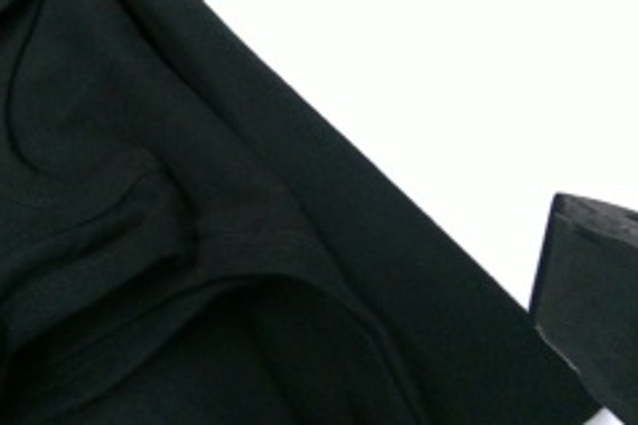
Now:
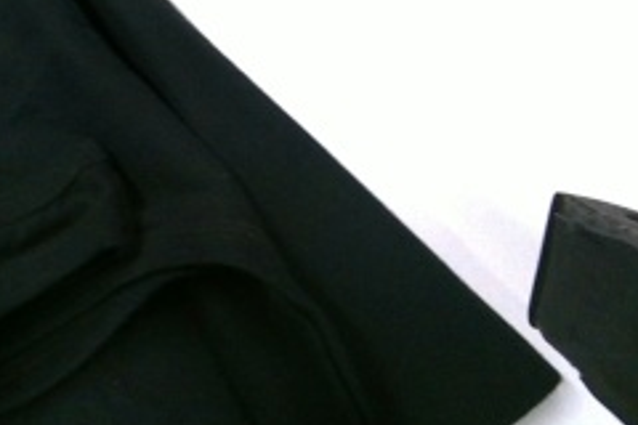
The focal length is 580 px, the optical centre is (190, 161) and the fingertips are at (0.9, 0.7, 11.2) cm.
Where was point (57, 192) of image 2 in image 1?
[114, 200]
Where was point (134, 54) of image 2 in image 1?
[185, 66]
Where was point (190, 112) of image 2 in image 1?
[242, 125]
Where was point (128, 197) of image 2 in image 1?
[184, 207]
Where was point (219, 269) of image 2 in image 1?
[280, 279]
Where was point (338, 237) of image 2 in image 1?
[386, 247]
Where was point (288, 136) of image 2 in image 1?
[337, 149]
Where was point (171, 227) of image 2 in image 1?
[229, 236]
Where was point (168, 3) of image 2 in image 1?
[217, 18]
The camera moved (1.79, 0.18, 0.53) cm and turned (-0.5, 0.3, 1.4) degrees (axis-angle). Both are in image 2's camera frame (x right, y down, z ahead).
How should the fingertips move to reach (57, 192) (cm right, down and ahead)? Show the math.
In image 1: (114, 200)
Lens distortion: small
With the camera's turn undone = (114, 200) rotated by (0.5, -0.3, -1.4) degrees = (112, 197)
Shift in x = 112 - 57 = 55 px
Pixels from centre = 112 - 190 = -78 px
Depth = (focal length * move right - pixels from centre * move ahead) / shift = (580 * 1.79 - (-78) * 0.53) / 55 = (1038.2 - (-41.34)) / 55 = 1079.54 / 55 = 19.6 cm
Right of the camera = (x - centre x) * depth / focal length = (57 - 190) * 19.6 / 580 = -4.5 cm
Down from the camera = (y - centre y) * depth / focal length = (192 - 161) * 19.6 / 580 = 1.0 cm
From the fingertips = (right, down, depth) - fingertips = (-4.5, 1.0, 19.6) - (0.9, 0.7, 11.2) = (-5.4, 0.3, 8.4) cm
Is that point where the fingertips would close? no
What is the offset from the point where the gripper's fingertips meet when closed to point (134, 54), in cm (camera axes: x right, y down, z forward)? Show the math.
In image 1: (185, 66)
Lens distortion: small
With the camera's turn undone = (185, 66) rotated by (0.5, -0.3, -1.4) degrees = (180, 61)
Shift in x = 180 - 134 = 46 px
Pixels from centre = 180 - 190 = -10 px
Depth = (focal length * move right - pixels from centre * move ahead) / shift = (580 * 1.79 - (-10) * 0.53) / 46 = (1038.2 - (-5.3)) / 46 = 1043.5 / 46 = 22.7 cm
Right of the camera = (x - centre x) * depth / focal length = (134 - 190) * 22.7 / 580 = -2.2 cm
Down from the camera = (y - centre y) * depth / focal length = (54 - 161) * 22.7 / 580 = -4.2 cm
From the fingertips = (right, down, depth) - fingertips = (-2.2, -4.2, 22.7) - (0.9, 0.7, 11.2) = (-3.1, -4.9, 11.5) cm
Is that point where the fingertips would close? no
